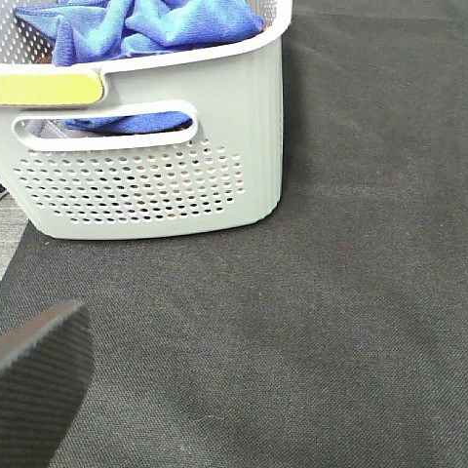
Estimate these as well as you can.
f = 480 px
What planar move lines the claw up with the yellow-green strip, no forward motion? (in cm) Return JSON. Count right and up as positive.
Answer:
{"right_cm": -14.7, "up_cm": 3.9}
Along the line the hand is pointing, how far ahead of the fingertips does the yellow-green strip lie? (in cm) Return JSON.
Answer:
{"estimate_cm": 19.9}
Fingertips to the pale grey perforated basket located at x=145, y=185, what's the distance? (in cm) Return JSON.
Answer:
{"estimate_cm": 29.1}
